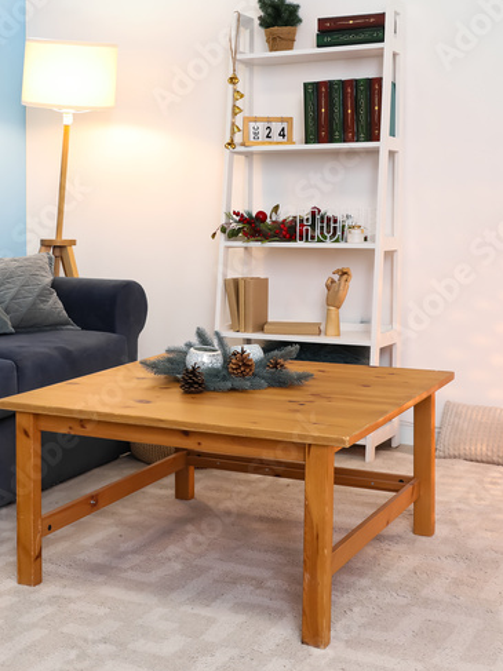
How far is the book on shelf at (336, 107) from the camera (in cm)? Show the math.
Edge pixels: (336, 79), (337, 142)
Actual span ~ 24.5 cm
Span in pixels = sqrt((337 - 336)**2 + (142 - 79)**2) = 63 px
Focal length ~ 1000 px
Depth = focal length * actual span / span in pixels = 1000 * 24.5 / 63 = 388.9 cm
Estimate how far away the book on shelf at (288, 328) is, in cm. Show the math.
Edge pixels: (262, 327), (321, 329)
Actual span ~ 23.0 cm
Span in pixels = sqrt((321 - 262)**2 + (329 - 327)**2) = 59 px
Depth = focal length * actual span / span in pixels = 1000 * 23.0 / 59 = 389.8 cm
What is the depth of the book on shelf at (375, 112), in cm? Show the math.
Edge pixels: (376, 77), (376, 141)
Actual span ~ 24.3 cm
Span in pixels = 141 - 77 = 64 px
Depth = focal length * actual span / span in pixels = 1000 * 24.3 / 64 = 379.7 cm
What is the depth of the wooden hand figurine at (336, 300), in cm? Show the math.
Edge pixels: (342, 267), (328, 337)
Actual span ~ 27.9 cm
Span in pixels = sqrt((342 - 328)**2 + (337 - 267)**2) = 71 px
Depth = focal length * actual span / span in pixels = 1000 * 27.9 / 71 = 393.0 cm
